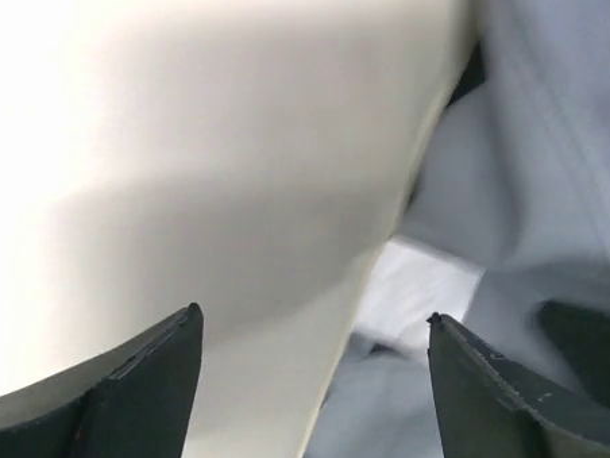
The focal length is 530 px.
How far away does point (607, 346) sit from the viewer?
15.4 centimetres

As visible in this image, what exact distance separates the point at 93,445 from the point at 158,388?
2.9 centimetres

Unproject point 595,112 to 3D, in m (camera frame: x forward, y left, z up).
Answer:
(0.310, -0.175, 0.070)

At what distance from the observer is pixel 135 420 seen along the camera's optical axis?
0.101 metres

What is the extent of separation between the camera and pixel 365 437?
0.291 meters

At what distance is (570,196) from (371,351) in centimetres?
13.2

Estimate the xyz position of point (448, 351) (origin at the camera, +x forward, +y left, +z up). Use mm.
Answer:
(123, -34, -29)

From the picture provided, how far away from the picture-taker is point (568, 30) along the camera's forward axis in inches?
11.37

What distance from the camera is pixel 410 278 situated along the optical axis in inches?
10.15

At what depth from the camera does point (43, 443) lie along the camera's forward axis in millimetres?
71

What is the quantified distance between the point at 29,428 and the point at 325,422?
0.785ft

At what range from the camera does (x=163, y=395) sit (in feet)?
0.385

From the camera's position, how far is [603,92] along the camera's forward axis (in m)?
0.308

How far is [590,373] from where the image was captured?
16.1 centimetres

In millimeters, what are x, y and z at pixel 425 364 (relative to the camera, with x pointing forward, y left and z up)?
(291, -68, -76)
